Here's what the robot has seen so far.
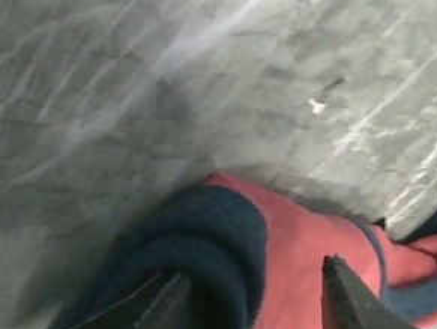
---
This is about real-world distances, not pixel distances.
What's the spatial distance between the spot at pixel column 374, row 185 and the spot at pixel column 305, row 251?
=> About 0.059 meters
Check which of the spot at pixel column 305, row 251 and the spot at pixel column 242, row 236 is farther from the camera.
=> The spot at pixel column 305, row 251
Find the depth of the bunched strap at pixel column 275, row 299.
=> About 0.158 meters
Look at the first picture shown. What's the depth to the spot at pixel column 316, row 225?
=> About 0.172 meters
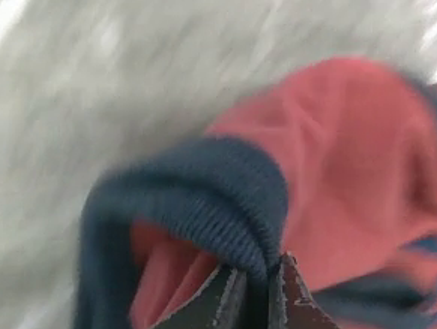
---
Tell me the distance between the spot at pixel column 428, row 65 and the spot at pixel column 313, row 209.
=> About 0.104 meters
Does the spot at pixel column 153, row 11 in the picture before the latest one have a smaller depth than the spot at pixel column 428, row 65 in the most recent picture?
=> Yep
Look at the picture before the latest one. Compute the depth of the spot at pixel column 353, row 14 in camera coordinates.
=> About 0.142 meters
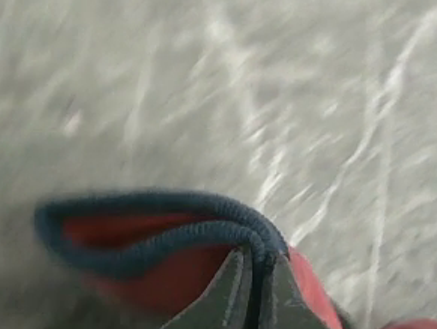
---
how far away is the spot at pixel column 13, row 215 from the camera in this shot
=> About 0.209 meters
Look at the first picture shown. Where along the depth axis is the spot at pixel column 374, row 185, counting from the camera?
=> About 0.212 meters
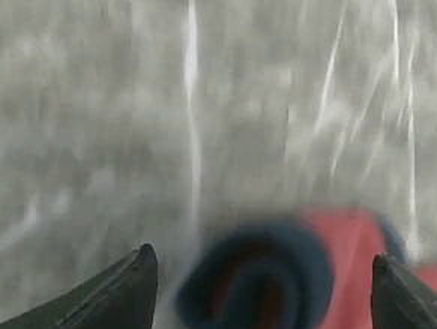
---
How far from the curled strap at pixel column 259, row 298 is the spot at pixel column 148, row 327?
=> About 0.054 meters
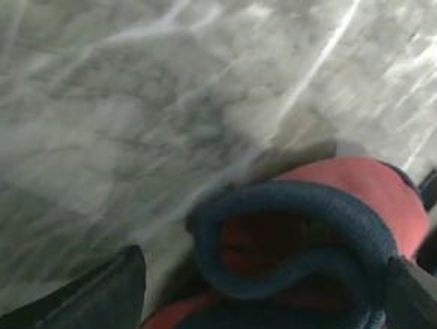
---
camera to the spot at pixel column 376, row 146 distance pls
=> About 0.215 meters
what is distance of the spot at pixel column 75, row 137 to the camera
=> About 0.118 meters
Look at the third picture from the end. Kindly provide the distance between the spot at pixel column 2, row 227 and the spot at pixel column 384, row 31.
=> About 0.266 meters
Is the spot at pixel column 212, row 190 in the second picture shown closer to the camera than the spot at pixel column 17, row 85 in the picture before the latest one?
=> Yep
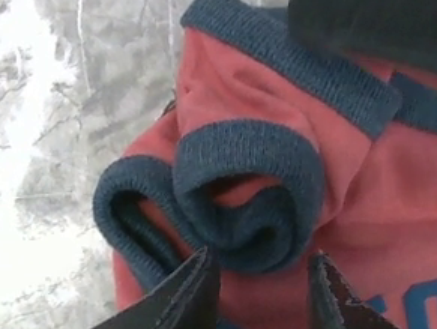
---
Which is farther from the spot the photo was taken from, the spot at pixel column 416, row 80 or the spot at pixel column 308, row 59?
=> The spot at pixel column 416, row 80
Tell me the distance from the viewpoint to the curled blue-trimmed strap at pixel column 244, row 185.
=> About 0.156 meters
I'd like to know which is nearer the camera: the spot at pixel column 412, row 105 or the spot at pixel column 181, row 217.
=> The spot at pixel column 181, row 217
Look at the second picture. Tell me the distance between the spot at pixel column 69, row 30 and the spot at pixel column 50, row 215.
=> About 0.055 meters
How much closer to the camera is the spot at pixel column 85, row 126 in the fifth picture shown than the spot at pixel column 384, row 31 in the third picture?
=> 0.254 meters
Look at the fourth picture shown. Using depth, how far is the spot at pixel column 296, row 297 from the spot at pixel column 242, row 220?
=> About 0.046 meters
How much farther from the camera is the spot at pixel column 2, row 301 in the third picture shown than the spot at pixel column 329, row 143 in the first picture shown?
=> 0.031 meters
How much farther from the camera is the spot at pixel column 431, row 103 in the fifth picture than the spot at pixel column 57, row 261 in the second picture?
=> 0.044 meters
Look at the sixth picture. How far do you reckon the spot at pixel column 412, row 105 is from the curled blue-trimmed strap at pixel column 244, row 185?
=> About 0.074 meters
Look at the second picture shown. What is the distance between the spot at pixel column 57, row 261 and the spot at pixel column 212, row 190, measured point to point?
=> About 0.070 meters
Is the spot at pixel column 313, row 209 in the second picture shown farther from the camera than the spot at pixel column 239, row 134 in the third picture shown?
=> Nope
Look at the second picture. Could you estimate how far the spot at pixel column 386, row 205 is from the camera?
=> About 0.172 meters
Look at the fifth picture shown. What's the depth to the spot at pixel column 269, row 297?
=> About 0.163 meters
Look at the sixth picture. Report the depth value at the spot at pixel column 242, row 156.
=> About 0.148 meters
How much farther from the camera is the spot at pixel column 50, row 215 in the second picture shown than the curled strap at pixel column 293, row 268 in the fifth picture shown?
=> 0.028 meters
